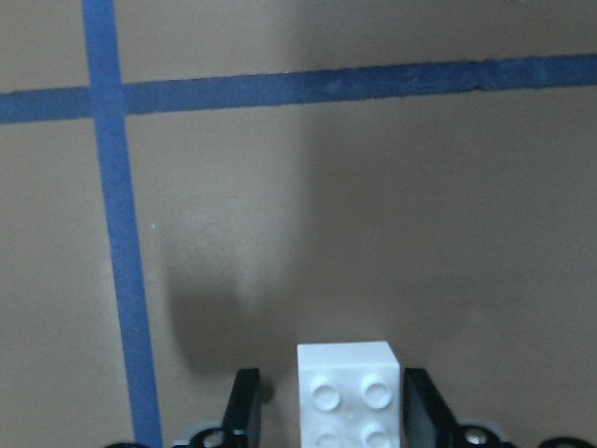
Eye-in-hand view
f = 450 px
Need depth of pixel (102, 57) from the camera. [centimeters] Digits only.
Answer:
15.2
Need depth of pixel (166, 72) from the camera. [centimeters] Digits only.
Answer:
15.3
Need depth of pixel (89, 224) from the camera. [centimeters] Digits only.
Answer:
16.0
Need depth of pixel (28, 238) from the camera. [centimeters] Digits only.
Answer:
16.0
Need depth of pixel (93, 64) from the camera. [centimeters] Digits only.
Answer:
15.2
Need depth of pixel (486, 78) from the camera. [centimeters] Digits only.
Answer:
15.5
